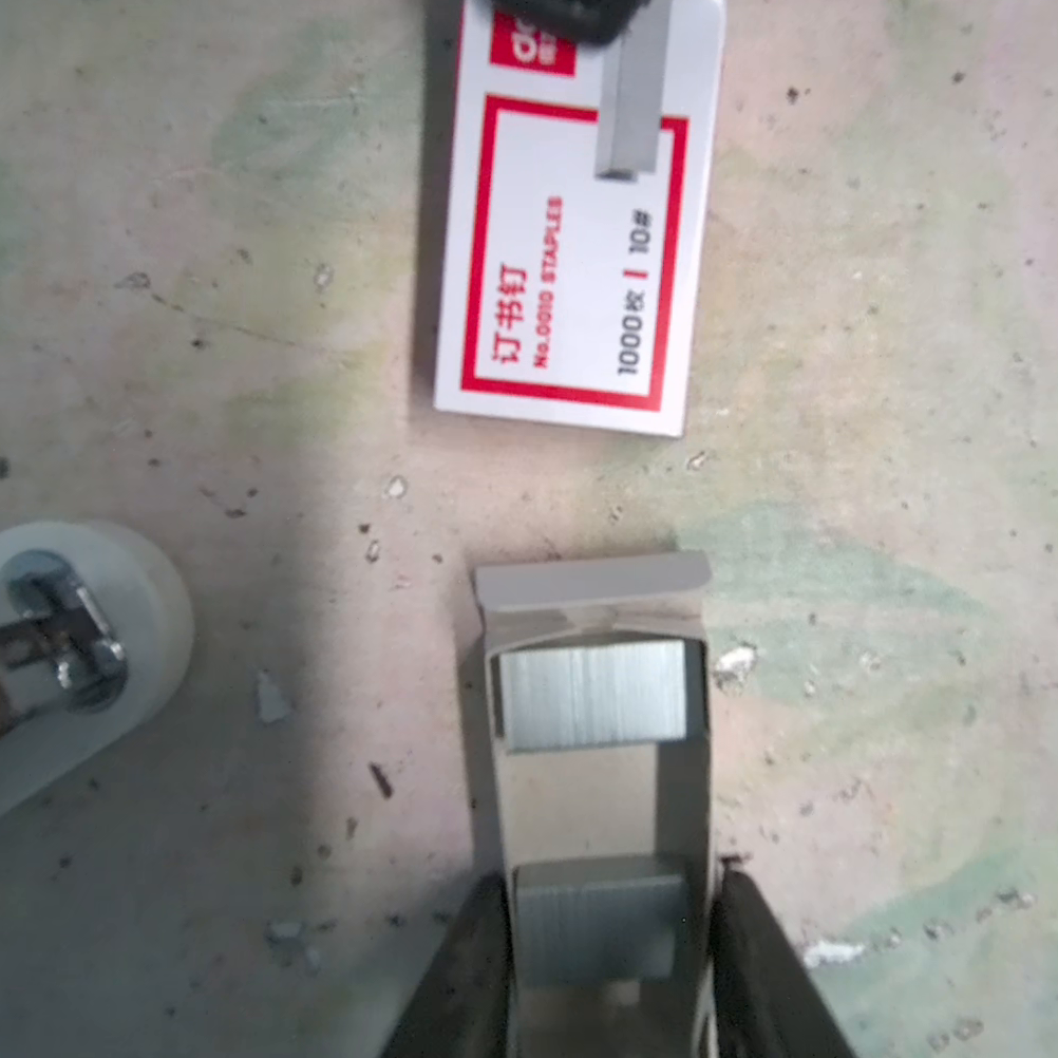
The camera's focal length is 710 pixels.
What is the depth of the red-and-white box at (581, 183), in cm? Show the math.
Real size ≈ 3.0 cm
Edges: (450, 173), (706, 194)
Size in the image = √((706 - 450)² + (194 - 173)²) = 257 px
Depth = focal length · real size / size in the image = 710 · 3.0 / 257 = 8.3 cm
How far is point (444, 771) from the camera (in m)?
0.097
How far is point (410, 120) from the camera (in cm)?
9.4
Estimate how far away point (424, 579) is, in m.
0.096
